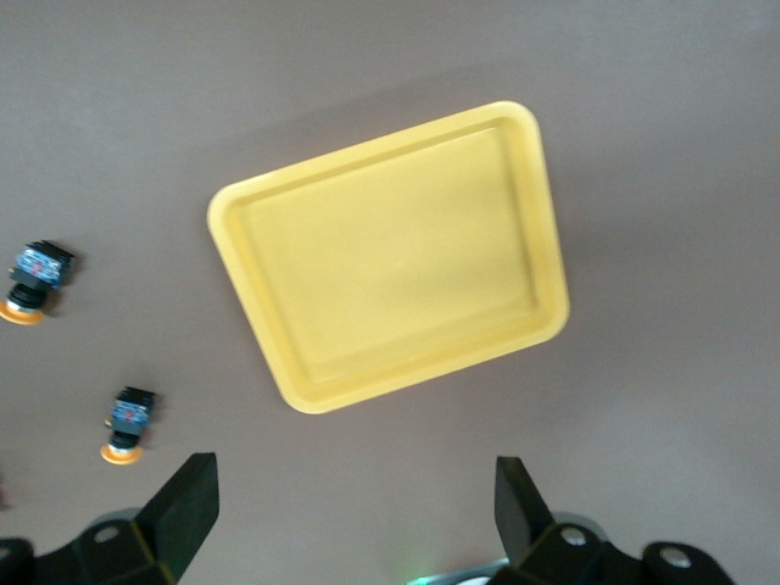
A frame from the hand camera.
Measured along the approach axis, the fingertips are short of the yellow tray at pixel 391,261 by 36.4 cm.
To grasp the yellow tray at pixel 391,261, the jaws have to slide right.
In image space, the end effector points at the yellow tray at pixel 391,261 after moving up.
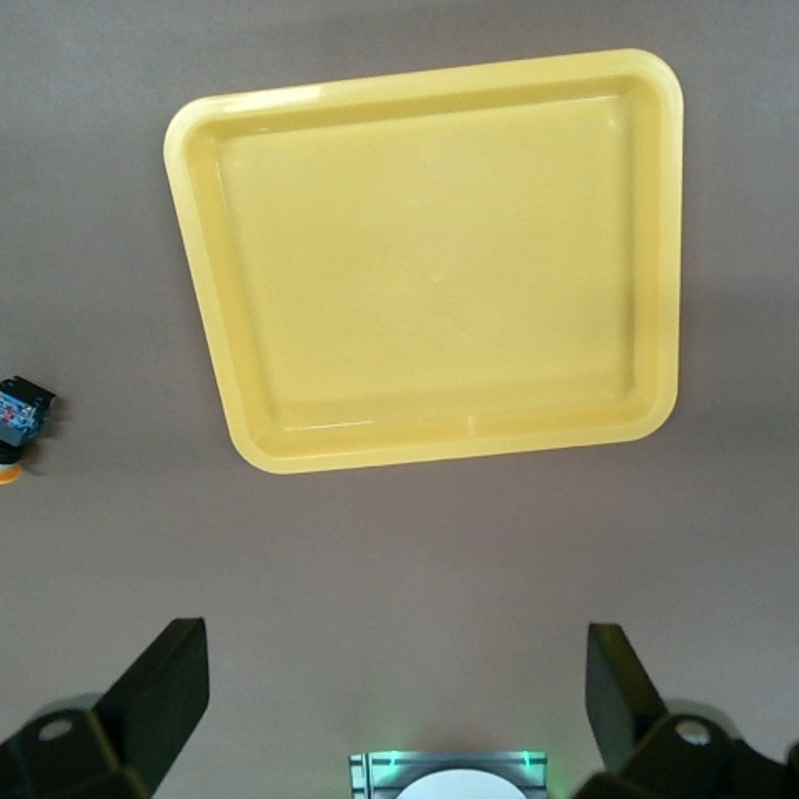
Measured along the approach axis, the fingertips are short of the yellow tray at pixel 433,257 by 31.6 cm.
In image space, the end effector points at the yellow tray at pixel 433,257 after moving up.
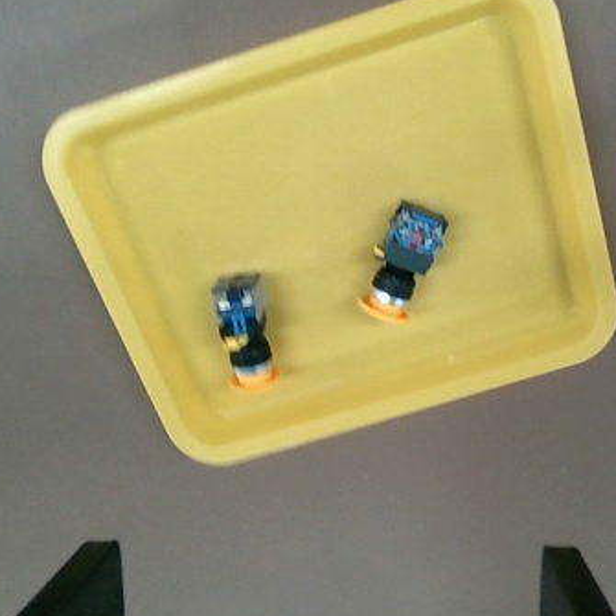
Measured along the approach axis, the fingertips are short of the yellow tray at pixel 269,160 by 33.1 cm.
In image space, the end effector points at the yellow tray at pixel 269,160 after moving up.
